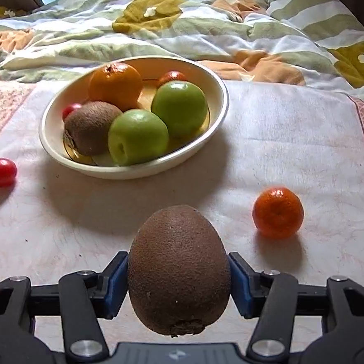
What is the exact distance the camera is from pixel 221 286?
4.40 inches

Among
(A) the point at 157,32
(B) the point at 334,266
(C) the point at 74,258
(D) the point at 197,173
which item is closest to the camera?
(B) the point at 334,266

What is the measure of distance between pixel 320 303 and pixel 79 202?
0.778ft

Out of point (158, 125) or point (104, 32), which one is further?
point (104, 32)

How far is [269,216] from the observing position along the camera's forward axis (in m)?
0.224

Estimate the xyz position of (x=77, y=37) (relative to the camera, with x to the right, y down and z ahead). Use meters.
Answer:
(-0.357, -0.500, 0.941)

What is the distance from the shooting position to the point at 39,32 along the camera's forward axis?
99.3 centimetres

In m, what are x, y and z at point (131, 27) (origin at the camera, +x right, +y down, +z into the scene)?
(-0.162, -0.509, 0.915)

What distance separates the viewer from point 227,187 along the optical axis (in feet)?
0.905

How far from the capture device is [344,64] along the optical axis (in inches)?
28.65

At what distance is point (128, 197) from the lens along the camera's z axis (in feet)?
0.906

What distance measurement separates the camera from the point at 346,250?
0.736ft

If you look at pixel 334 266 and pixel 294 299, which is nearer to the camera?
pixel 294 299

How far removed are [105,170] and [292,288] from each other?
19.6cm

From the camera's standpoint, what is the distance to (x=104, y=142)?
0.933 ft

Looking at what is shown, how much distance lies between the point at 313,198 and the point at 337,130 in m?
0.108

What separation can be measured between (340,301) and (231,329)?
13.7 centimetres
